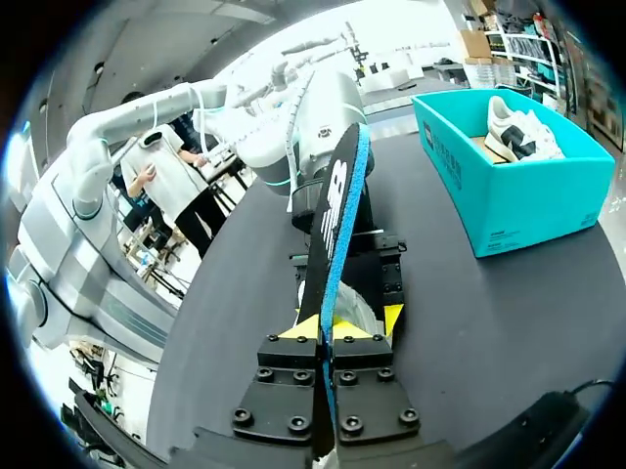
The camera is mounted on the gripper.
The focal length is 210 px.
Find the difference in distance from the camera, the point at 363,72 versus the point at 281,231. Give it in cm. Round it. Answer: 203 cm.
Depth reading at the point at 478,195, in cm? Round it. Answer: 18 cm.
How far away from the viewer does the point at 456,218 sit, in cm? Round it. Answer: 28 cm.
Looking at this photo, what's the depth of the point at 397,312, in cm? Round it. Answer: 19 cm.
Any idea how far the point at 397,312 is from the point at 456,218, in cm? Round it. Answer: 19 cm.
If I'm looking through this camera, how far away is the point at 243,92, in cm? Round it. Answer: 131 cm.
